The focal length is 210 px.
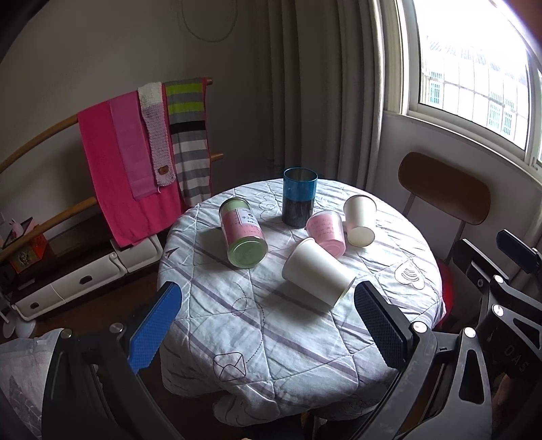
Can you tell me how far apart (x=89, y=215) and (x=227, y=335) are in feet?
4.746

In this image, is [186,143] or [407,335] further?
[186,143]

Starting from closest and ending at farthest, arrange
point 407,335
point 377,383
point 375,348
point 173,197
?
point 407,335
point 377,383
point 375,348
point 173,197

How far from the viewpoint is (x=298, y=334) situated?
0.771 feet

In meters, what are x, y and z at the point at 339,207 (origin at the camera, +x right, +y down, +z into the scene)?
(0.179, -0.036, 0.480)

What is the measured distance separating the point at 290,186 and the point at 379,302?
314 millimetres

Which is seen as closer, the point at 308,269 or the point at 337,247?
the point at 308,269

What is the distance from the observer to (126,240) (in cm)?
98.5

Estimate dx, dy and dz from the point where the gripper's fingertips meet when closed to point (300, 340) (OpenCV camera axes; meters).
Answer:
(0.043, 0.112, 0.097)

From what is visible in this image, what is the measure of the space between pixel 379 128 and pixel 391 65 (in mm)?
339

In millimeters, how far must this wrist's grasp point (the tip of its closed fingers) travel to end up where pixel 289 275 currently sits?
155

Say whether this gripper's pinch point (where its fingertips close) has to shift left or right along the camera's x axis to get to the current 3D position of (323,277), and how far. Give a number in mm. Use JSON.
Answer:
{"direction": "right", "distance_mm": 74}

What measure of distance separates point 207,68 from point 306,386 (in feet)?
5.221

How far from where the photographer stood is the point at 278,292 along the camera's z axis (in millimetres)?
293

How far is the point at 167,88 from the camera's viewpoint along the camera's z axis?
32.02 inches

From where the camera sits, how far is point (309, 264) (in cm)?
26.3

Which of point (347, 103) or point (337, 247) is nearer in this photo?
point (337, 247)

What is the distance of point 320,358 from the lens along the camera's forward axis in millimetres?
204

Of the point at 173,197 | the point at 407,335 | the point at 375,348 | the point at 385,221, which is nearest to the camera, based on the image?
the point at 407,335

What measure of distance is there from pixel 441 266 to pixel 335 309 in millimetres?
718

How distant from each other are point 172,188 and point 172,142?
25.2 cm

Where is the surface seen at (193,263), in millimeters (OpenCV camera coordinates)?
(-128, 72, 348)

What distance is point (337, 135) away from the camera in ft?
3.119

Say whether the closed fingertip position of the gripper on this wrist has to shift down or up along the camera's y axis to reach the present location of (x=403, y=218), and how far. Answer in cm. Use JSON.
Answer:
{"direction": "up", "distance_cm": 4.6}

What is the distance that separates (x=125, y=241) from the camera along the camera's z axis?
984 millimetres

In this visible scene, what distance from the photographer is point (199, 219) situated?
1.513 feet

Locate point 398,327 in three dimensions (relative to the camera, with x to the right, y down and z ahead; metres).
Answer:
(0.053, 0.042, 0.063)
